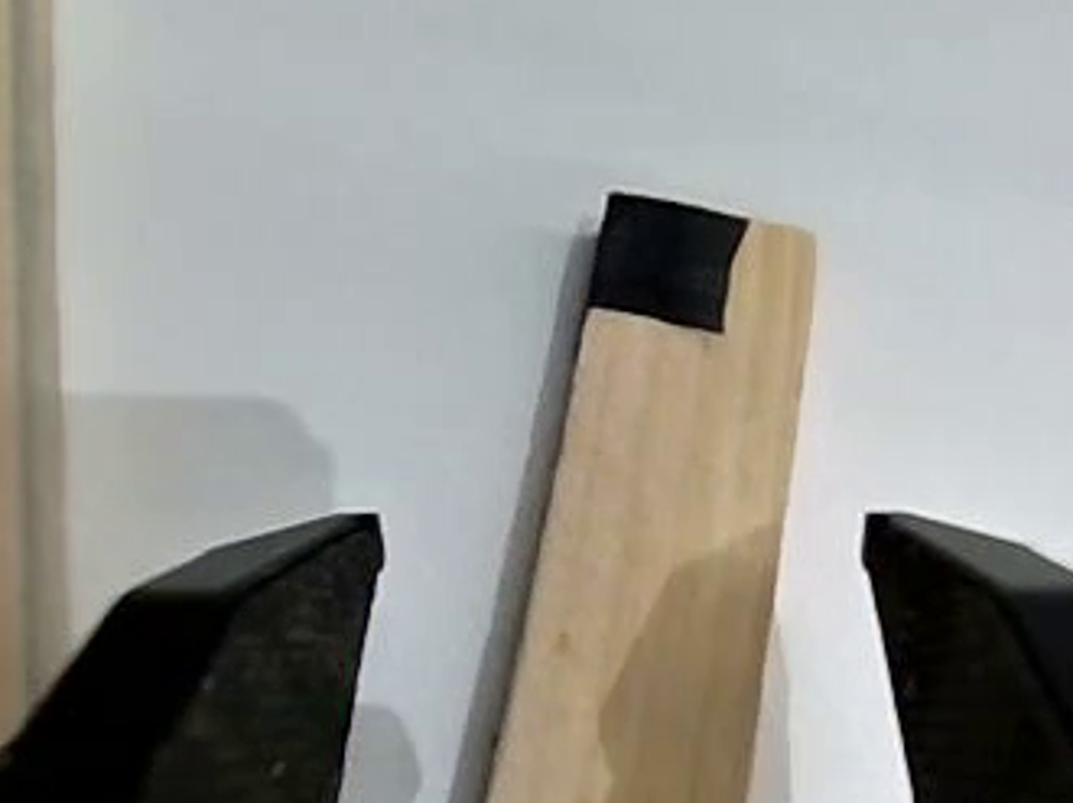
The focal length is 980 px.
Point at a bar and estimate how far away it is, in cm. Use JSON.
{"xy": [629, 690], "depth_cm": 10.5}
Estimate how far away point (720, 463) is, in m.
0.112
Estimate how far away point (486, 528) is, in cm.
12.0
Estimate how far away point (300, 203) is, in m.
0.125
